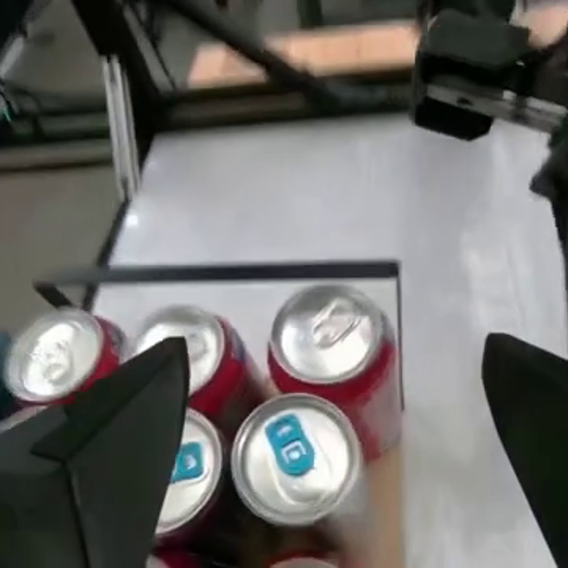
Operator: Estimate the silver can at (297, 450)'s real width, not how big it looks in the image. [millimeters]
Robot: around 56 millimetres
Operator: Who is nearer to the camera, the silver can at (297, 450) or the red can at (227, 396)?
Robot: the silver can
